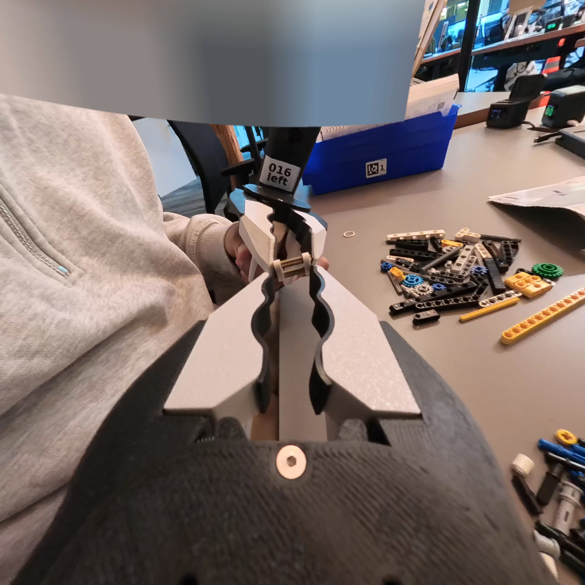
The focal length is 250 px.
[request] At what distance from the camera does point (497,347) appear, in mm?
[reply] ~195 mm
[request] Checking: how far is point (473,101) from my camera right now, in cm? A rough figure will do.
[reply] ~80 cm
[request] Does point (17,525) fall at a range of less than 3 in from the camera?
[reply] no
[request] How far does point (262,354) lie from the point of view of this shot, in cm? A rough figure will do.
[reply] ~8 cm
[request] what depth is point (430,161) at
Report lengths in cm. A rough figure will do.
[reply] ~49 cm
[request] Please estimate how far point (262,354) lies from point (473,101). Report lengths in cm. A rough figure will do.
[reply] ~114 cm
